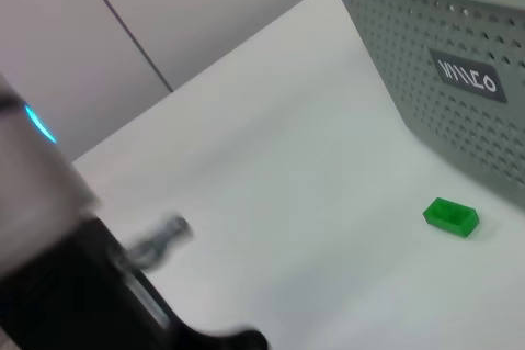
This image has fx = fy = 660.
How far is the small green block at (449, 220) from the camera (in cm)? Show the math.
Real size ≈ 1.8 cm
Endpoints: (446, 231), (456, 203)
Size in the image = √((456 − 446)² + (231 − 203)²) = 30 px
Distance from the camera = focal length × real size ÷ size in the image = 660 × 1.8 ÷ 30 = 39.6 cm
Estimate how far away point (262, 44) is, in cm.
73.2
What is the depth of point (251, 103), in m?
0.640
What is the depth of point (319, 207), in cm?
47.5
